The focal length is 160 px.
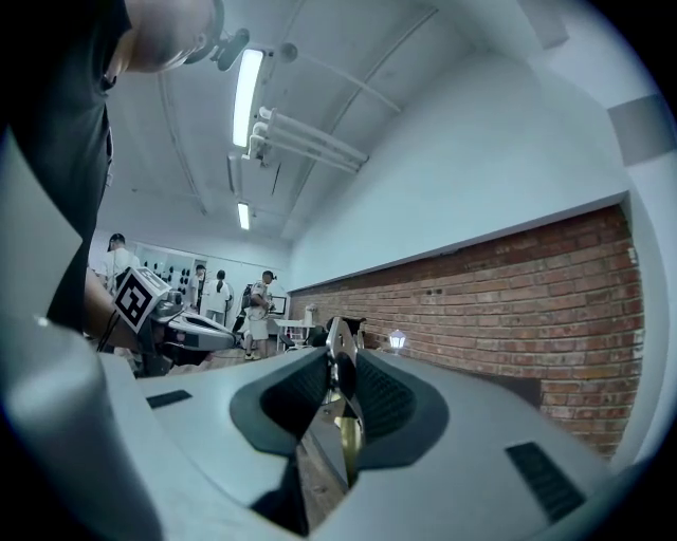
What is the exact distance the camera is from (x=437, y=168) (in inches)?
32.42

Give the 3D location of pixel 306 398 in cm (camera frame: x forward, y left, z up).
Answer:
(7.5, 2.0, -7.1)

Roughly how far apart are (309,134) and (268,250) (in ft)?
11.72

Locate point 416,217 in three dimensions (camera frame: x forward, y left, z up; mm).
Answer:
(950, -482, 353)

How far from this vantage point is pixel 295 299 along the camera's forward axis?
3.86 metres

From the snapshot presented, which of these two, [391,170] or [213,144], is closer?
[391,170]

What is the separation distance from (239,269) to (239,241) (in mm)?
827

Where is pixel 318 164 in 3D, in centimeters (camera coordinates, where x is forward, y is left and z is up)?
(207.6, 33.0, 157.4)

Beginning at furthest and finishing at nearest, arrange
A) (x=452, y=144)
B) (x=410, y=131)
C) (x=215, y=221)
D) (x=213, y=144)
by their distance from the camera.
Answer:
(x=215, y=221), (x=213, y=144), (x=410, y=131), (x=452, y=144)

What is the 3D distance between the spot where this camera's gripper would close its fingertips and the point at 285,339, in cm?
150.9

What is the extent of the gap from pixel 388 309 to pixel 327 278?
98.8 centimetres

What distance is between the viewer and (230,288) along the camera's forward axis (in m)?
3.79

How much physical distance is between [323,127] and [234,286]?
414.8cm

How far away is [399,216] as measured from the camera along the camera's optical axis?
1087 mm

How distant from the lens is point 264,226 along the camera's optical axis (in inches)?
162.35

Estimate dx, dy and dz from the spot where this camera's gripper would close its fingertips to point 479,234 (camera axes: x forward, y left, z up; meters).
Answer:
(0.493, -0.650, 0.229)

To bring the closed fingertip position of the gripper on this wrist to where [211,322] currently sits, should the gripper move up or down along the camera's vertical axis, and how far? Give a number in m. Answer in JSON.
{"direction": "down", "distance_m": 0.035}

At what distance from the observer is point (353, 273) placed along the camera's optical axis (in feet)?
5.02

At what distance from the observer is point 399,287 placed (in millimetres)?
1163

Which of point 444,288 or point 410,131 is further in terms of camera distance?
point 410,131

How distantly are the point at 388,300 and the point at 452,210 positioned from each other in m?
0.78

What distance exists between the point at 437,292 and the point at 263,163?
2368 millimetres

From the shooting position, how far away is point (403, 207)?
1059 millimetres

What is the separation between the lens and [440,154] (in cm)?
80.1

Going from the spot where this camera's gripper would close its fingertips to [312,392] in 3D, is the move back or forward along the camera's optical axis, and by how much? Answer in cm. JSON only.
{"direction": "back", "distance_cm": 2.6}

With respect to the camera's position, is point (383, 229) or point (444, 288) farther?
point (383, 229)

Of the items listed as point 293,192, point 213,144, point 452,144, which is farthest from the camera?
point 293,192
